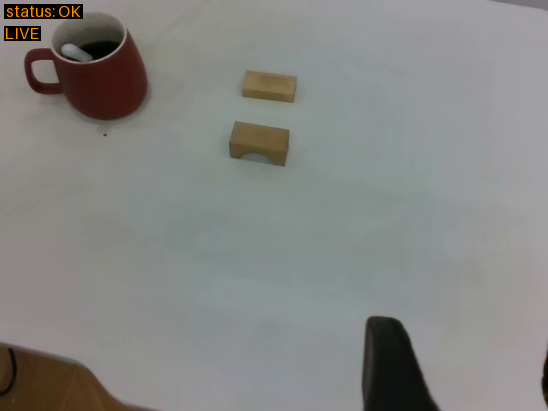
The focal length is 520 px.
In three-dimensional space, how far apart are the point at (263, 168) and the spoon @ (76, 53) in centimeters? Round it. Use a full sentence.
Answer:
The 3D distance between the point at (263, 168) and the spoon @ (76, 53) comes to 23 cm.
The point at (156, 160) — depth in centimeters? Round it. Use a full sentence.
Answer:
In camera coordinates, the point at (156, 160) has a depth of 57 cm.
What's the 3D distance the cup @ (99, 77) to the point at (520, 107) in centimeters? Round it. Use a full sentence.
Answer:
A string stretched from the cup @ (99, 77) to the point at (520, 107) would measure 47 cm.
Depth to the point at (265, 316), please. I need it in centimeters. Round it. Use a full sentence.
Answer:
The estimated depth of the point at (265, 316) from the camera is 48 cm.
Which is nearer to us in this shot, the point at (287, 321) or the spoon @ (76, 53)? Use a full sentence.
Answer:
Of the spoon @ (76, 53) and the point at (287, 321), the one nearer the lens is the point at (287, 321).
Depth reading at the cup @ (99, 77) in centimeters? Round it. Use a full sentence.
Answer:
Relative to the camera, the cup @ (99, 77) sits at a depth of 54 cm.
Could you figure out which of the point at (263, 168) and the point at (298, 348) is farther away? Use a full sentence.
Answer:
Of the two, the point at (263, 168) and the point at (298, 348), the farther is the point at (263, 168).
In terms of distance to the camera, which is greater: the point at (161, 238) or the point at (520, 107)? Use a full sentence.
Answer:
Of the pair the point at (161, 238) and the point at (520, 107), the one farther out is the point at (520, 107).
